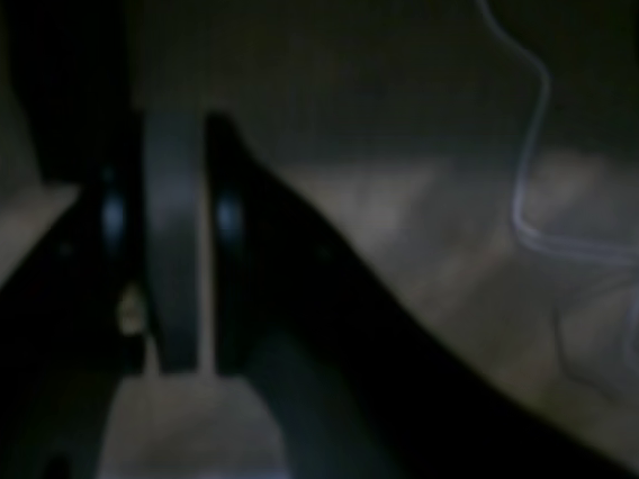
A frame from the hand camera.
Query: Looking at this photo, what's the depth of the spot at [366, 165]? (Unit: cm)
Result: Depth: 74.7 centimeters.
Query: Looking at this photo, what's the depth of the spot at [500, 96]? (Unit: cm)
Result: Depth: 72.8 centimeters.
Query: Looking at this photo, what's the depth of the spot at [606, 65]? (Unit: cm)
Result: Depth: 73.0 centimeters.
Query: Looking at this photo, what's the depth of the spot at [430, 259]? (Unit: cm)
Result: Depth: 85.0 centimeters.
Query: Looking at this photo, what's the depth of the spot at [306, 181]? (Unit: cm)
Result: Depth: 74.3 centimeters.
